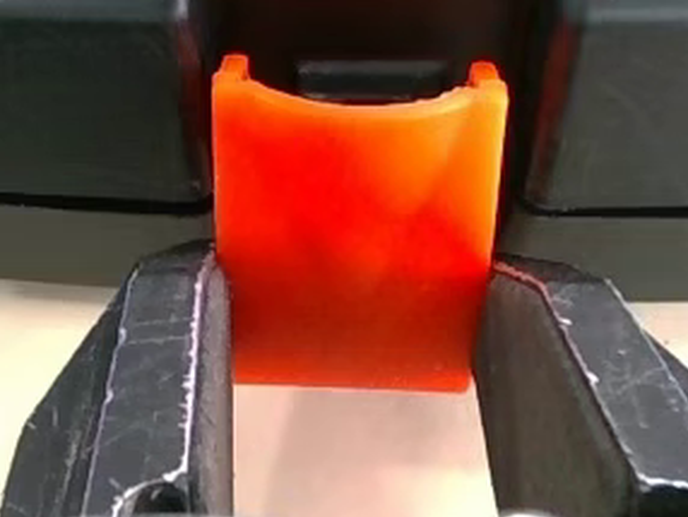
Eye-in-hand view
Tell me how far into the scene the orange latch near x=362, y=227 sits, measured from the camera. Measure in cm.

9.5

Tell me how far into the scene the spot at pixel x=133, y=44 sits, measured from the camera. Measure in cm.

9.4

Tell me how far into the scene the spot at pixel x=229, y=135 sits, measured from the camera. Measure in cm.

9.0

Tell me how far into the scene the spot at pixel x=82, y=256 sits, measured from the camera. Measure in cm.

13.2

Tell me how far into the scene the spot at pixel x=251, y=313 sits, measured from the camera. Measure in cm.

10.2

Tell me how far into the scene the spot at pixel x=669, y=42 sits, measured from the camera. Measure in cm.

9.1

